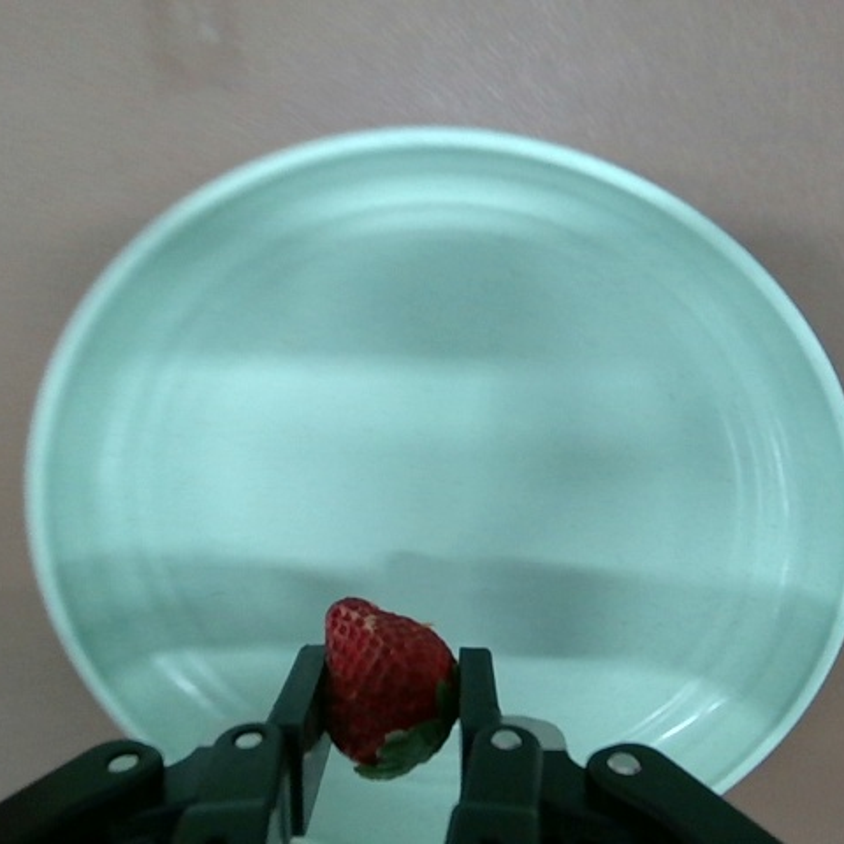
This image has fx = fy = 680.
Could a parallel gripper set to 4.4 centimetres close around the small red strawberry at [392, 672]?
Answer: Yep.
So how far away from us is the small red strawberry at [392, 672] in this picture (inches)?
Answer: 5.6 inches.
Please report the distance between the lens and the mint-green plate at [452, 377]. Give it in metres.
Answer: 0.167 metres.
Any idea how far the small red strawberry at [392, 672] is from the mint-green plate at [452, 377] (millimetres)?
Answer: 69 millimetres.
